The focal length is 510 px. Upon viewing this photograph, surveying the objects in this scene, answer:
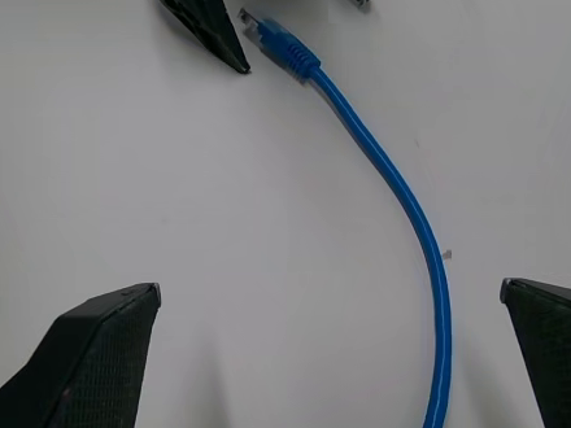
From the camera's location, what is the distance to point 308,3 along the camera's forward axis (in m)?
0.23

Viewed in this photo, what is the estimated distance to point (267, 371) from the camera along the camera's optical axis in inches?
5.83

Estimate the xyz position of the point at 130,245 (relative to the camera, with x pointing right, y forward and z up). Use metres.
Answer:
(-0.052, 0.170, -0.011)

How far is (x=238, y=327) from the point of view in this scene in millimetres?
155

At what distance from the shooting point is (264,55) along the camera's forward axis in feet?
0.70

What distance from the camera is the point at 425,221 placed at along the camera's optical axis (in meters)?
0.17

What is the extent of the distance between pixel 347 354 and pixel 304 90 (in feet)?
0.35

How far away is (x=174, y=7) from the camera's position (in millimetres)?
205

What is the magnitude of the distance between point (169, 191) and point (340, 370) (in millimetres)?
85

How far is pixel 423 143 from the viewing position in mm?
193

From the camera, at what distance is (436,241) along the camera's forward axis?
0.547ft

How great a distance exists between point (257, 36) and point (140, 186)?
0.08 meters

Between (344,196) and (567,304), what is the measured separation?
105 millimetres

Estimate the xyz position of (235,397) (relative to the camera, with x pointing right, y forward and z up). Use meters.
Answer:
(-0.014, 0.144, -0.053)

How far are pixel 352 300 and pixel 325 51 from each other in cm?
10.8

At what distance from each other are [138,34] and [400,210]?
0.428ft

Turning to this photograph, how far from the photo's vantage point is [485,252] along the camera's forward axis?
6.70 inches

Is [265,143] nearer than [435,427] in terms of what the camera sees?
No

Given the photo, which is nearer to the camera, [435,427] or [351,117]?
[435,427]

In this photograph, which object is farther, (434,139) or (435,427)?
(434,139)

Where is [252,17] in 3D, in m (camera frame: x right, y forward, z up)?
(-0.014, 0.218, 0.081)
